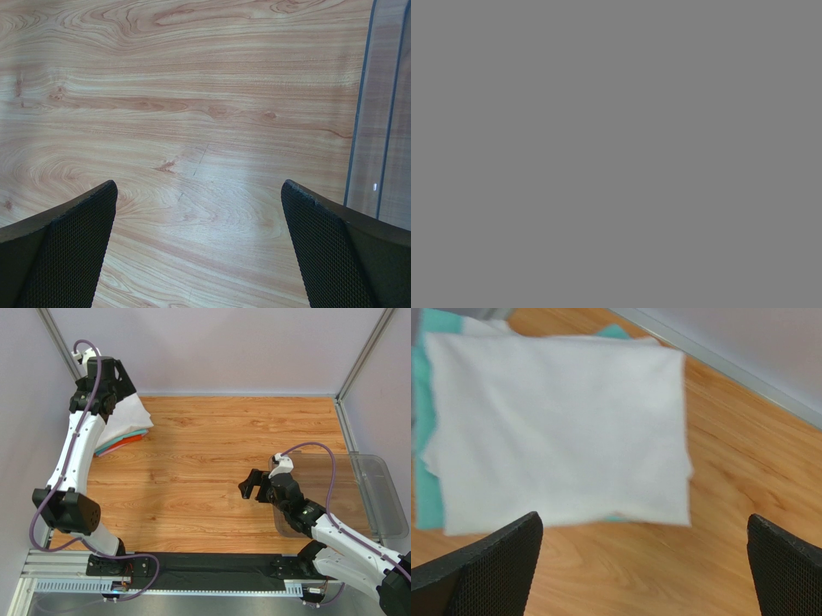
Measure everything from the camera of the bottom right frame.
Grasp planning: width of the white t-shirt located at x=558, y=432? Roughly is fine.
26 centimeters.
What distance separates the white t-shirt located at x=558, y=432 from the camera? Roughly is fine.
37 centimeters.
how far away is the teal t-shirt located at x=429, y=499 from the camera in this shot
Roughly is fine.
35 centimeters.
